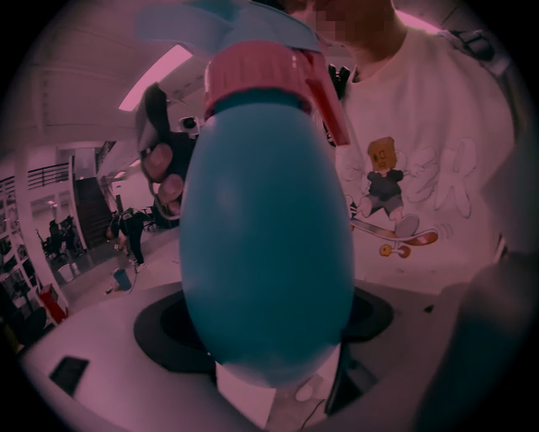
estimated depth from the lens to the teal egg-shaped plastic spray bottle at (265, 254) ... 46 millimeters.
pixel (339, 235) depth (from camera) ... 55 millimeters.
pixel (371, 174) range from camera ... 156 millimeters.
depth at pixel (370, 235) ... 149 millimeters.
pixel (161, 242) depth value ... 2752 millimeters.
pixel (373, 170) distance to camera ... 152 millimeters.
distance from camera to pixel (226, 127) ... 55 millimeters.
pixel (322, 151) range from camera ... 63 millimeters.
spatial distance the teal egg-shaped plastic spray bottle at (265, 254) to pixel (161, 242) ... 4002 millimeters.
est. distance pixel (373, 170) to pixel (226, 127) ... 206 millimeters.
